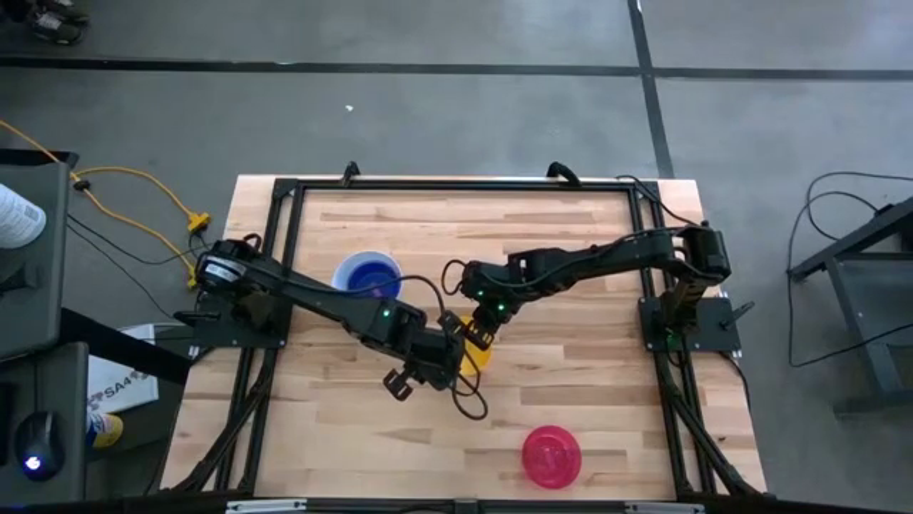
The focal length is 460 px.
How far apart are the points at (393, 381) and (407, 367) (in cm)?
3.5
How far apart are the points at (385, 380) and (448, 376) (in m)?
0.128
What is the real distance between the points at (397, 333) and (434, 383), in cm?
11.2
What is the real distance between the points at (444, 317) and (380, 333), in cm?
19.2
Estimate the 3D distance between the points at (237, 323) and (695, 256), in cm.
84.0
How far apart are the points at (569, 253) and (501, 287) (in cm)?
12.9
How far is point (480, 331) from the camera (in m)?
0.836
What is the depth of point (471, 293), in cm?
84.3
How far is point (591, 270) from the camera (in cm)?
71.5
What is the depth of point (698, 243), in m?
0.698
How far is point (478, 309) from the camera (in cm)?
90.3
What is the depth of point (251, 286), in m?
0.628
